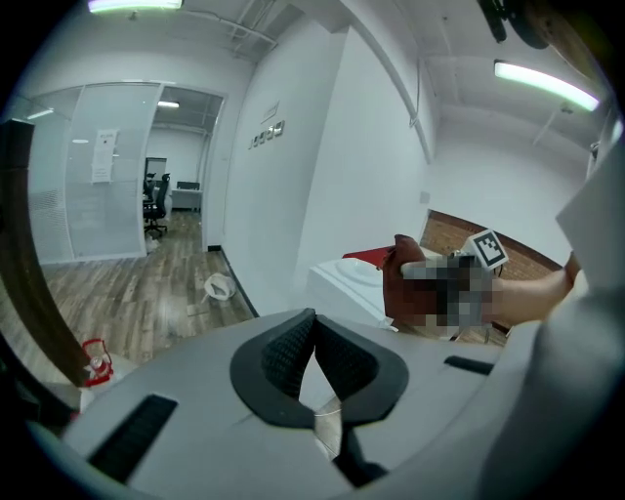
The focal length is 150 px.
For this image, determine the depth of pixel (268, 218). 86.8 cm
Give me the range from the camera to pixel (433, 220). 210.2 cm
How far off is the cloth at (402, 279) from pixel (404, 120)? 150.5 cm
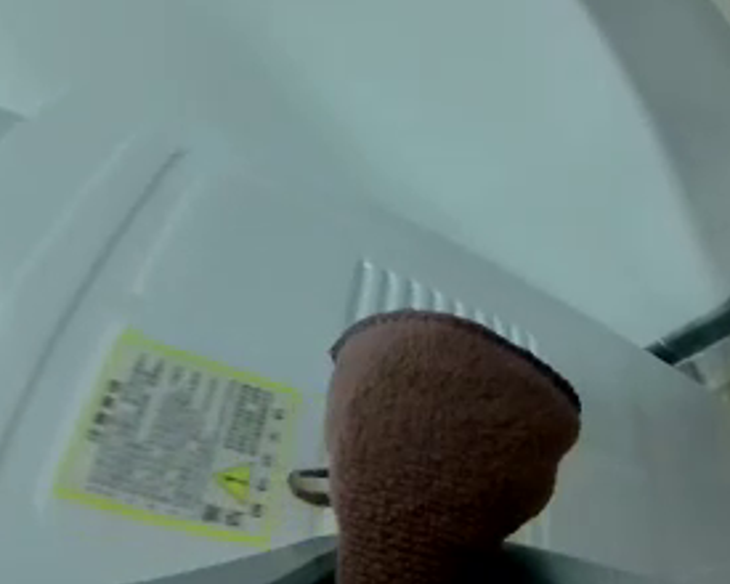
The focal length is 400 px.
For this image, determine the depth of the brown cloth at (441, 439). 7.2 cm
Give me the range from the camera to pixel (375, 463). 7.3 cm
How far off is pixel (500, 428) from pixel (622, 274)? 48.9 cm
